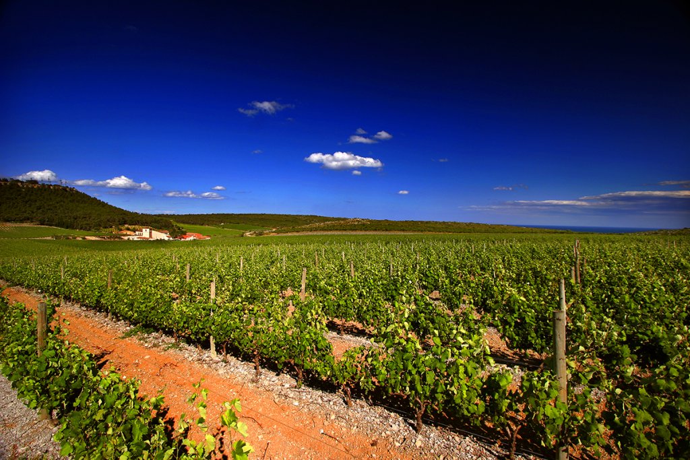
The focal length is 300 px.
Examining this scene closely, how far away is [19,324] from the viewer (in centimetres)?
527

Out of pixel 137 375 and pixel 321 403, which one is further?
pixel 137 375

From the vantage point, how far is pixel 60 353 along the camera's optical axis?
183 inches

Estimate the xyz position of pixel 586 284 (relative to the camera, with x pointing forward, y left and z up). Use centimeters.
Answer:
(952, -766, -173)

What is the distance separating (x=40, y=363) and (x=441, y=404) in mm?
5617

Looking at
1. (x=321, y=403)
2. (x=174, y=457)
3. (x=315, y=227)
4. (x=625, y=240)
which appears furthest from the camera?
(x=315, y=227)

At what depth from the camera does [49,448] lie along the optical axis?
4.23 metres

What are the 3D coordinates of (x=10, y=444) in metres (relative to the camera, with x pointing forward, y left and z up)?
(4.37, 4.87, -3.12)

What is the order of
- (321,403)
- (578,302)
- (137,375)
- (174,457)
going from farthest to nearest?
(578,302), (137,375), (321,403), (174,457)

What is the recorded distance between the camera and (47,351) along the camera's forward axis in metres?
4.17

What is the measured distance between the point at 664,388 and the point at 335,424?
3.97 metres

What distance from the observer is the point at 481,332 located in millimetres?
4051

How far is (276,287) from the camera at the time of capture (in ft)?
36.1

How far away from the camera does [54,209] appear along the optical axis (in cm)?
7594

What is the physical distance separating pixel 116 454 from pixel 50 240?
59703mm

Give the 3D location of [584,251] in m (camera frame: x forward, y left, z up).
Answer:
(18.52, -14.78, -1.33)

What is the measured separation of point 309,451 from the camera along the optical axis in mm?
4121

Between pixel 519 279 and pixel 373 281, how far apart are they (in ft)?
19.9

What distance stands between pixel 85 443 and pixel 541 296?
9427 mm

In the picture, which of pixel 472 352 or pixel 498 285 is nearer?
pixel 472 352

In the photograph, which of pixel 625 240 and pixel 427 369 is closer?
pixel 427 369

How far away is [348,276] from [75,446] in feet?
27.3

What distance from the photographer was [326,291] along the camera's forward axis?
9680mm
